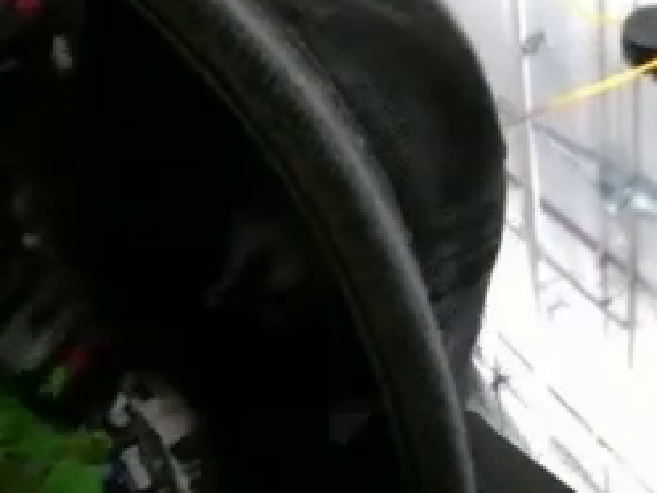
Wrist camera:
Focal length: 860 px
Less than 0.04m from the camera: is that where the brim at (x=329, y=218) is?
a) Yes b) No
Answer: b)
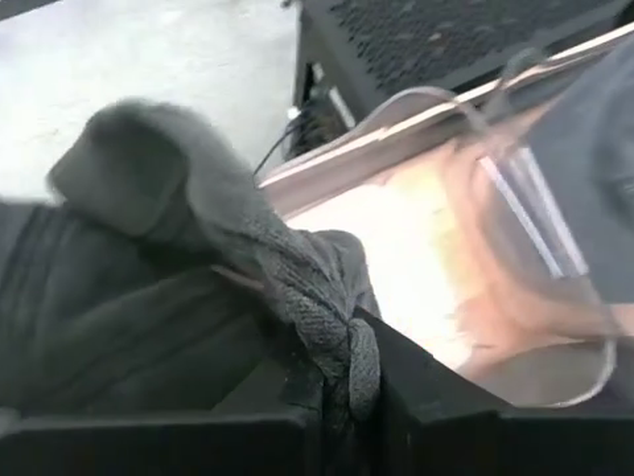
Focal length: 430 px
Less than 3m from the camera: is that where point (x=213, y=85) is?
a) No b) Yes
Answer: b)
